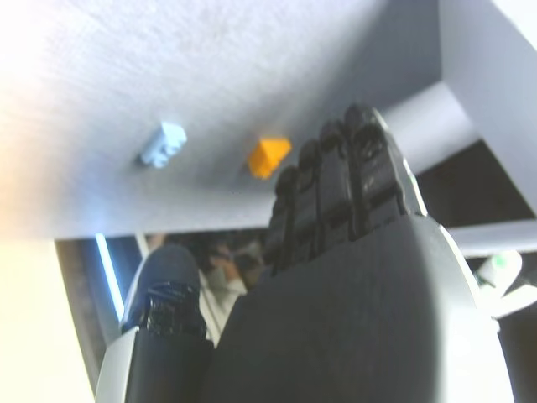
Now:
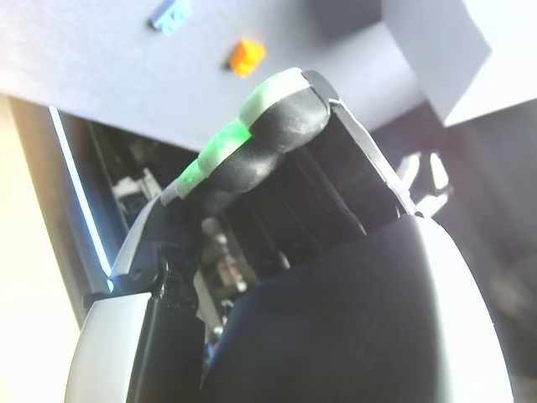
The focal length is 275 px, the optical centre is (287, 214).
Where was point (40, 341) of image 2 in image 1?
out of view
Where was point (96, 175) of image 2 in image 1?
[130, 251]
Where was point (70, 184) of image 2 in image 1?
[102, 268]
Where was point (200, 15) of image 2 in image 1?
[203, 134]
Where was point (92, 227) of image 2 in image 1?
[124, 313]
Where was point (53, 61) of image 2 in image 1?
[34, 213]
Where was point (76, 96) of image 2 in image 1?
[75, 228]
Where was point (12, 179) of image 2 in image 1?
[41, 277]
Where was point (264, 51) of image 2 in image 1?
[289, 144]
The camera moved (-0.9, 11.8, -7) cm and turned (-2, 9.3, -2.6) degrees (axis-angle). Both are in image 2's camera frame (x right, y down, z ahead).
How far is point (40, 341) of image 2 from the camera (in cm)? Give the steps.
Same point in image 1: out of view, so can't triangulate
Depth by eye ~ 36.9 cm
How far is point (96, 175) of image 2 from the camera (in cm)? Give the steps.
Same point in image 1: (130, 251)
Lens distortion: small
Without the rotation = (130, 251) rotated by (2, -9.3, 2.6) degrees = (63, 236)
Disparity in y = 236 - 175 = 61 px
Pixels from centre = 236 - 214 = 22 px
Depth = (focal length * move down - pixels from centre * move ahead) / disparity = (275 * 11.8 - 22 * (-7)) / 61 = (3245 - (-154)) / 61 = 3399 / 61 = 55.7 cm
